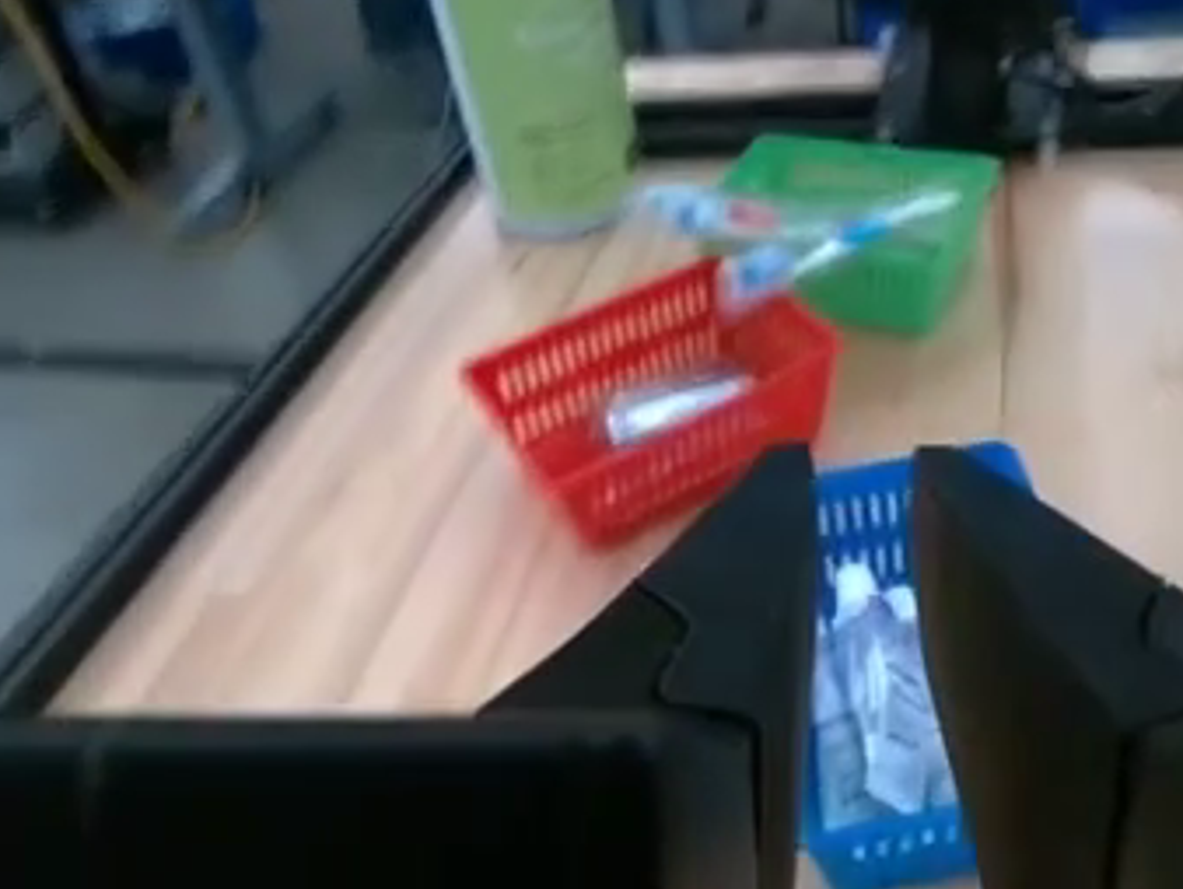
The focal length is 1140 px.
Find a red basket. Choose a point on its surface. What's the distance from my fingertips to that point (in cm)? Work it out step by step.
Where the fingertips would meet: pixel (866, 506), depth ≈ 11.0 cm
Red basket: pixel (656, 334), depth ≈ 58.9 cm
Ahead = object depth − fingertip depth = 58.9 − 11.0 = 47.9 cm
Right of the fingertips ≈ -6.5 cm
Down from the fingertips ≈ -0.5 cm
Straight-line distance = √(ahead² + right² + down²) = √(47.9² + (-6.5)² + (-0.5)²) = 48.3 cm
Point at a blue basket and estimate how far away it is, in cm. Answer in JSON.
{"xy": [880, 855], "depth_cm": 33.3}
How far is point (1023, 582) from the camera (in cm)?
7.5
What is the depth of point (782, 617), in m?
0.073
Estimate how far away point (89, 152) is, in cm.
276.3
